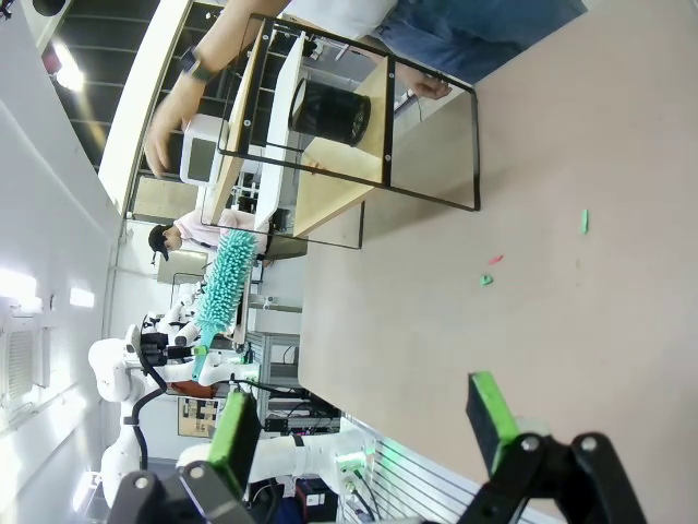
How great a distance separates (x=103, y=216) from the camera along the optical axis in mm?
4294

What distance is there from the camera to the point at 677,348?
0.835ft

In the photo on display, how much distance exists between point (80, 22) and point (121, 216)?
10.779 feet

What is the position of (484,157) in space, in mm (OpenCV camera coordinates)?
(197, -163, 536)

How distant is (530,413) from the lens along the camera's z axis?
40.5 cm

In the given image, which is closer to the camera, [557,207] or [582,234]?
[582,234]

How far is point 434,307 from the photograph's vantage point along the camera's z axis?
61.4 cm

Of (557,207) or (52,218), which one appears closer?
(557,207)

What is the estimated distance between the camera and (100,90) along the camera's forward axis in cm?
448.5

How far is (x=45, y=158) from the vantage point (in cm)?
237.6

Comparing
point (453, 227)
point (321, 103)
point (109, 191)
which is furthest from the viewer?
point (109, 191)

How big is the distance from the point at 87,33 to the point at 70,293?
408.6cm

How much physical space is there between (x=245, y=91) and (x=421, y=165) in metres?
0.377

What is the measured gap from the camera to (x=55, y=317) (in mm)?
3020

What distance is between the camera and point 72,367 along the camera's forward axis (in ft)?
11.529

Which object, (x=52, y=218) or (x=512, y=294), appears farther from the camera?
(x=52, y=218)

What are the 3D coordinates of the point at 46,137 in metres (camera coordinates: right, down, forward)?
(-2.393, -1.046, 2.309)

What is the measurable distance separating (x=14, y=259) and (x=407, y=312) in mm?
2934

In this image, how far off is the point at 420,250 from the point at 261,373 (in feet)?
6.494

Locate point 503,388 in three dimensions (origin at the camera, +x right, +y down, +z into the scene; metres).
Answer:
(0.193, 0.148, 0.454)

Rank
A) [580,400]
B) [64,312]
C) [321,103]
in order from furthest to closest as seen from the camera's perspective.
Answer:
[64,312], [321,103], [580,400]

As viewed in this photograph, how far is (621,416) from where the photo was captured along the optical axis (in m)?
0.296

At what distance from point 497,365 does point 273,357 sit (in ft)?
8.110
